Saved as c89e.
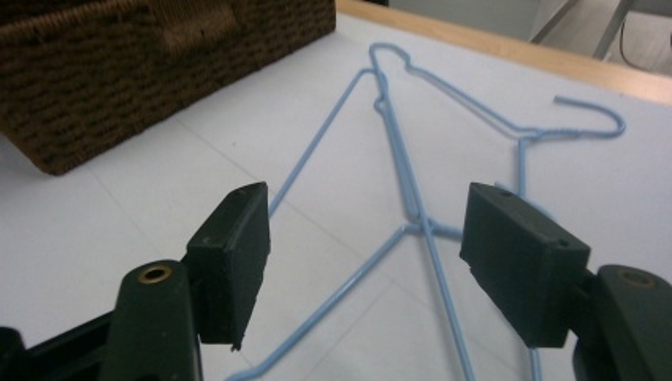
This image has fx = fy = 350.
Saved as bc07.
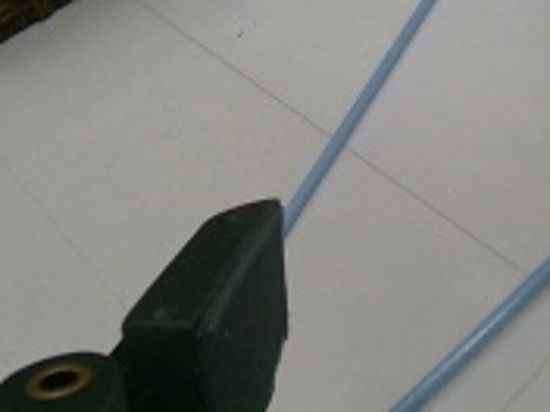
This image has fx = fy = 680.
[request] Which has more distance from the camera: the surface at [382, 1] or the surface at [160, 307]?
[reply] The surface at [382, 1].
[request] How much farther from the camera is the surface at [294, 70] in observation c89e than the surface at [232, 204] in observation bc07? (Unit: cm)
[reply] 15.8 centimetres.
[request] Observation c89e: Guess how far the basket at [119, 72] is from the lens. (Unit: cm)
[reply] Approx. 30.4 centimetres.
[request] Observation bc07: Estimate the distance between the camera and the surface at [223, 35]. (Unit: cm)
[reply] Approx. 30.9 centimetres.
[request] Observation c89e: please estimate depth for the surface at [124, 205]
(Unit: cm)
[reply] Approx. 27.8 centimetres.
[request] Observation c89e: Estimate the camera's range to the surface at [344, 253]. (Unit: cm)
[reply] Approx. 23.3 centimetres.
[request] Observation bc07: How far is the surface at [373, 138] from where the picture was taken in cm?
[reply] Approx. 24.6 centimetres.
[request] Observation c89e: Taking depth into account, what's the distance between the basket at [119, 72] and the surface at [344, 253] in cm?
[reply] Approx. 25.7 centimetres.
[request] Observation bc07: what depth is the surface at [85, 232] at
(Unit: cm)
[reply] Approx. 25.6 centimetres.
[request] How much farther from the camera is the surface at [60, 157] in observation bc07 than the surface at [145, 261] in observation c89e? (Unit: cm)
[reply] 4.4 centimetres.
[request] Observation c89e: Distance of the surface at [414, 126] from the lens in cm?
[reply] Approx. 31.9 centimetres.
